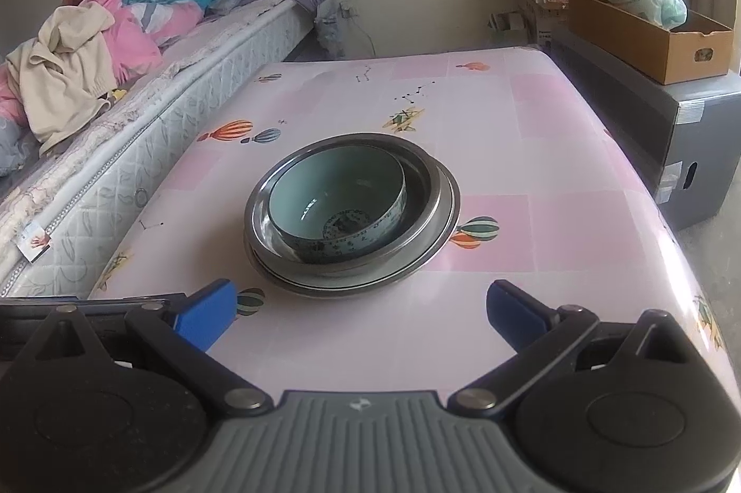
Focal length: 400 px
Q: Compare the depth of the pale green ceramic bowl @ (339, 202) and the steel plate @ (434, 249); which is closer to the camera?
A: steel plate
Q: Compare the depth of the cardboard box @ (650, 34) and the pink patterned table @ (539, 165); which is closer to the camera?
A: pink patterned table
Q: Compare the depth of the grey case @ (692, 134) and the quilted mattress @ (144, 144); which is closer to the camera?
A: grey case
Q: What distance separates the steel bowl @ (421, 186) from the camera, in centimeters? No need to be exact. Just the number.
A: 32
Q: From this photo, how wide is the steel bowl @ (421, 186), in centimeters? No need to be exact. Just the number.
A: 17
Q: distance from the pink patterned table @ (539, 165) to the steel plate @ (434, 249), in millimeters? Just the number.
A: 190
